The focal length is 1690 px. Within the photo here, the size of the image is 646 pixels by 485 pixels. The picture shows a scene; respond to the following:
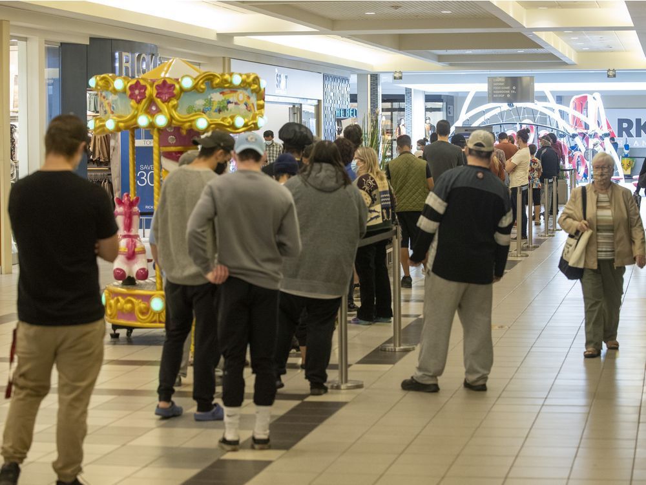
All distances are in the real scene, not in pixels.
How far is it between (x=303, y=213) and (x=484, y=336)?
1361 millimetres

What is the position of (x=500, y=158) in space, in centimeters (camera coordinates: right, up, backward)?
(243, 114, -2315)

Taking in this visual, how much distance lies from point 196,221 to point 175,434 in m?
1.28

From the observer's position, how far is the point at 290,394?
9.80m

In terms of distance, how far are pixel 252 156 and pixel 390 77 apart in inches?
1654

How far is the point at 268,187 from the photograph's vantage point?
7.62 metres

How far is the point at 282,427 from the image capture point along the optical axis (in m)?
8.51

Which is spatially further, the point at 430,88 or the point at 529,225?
the point at 430,88

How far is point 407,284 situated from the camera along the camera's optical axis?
57.6 ft

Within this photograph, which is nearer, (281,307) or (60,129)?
(60,129)

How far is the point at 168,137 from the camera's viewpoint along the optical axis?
12363 millimetres

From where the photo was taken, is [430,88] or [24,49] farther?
[430,88]

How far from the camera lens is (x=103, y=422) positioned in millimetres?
8819

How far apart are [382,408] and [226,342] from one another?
177cm

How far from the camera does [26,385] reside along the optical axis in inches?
257

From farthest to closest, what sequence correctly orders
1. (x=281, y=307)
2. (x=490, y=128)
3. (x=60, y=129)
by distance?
(x=490, y=128)
(x=281, y=307)
(x=60, y=129)

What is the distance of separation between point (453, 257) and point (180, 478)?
117 inches

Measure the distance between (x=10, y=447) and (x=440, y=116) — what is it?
63113mm

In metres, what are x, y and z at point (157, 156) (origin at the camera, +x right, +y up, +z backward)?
(-1.20, 0.63, -12.34)

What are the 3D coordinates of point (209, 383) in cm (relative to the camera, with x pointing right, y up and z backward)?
(-58, -72, -865)

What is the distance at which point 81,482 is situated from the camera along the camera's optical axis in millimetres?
6724

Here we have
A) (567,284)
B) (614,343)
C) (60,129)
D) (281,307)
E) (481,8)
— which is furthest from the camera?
(481,8)

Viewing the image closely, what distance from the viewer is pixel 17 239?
254 inches
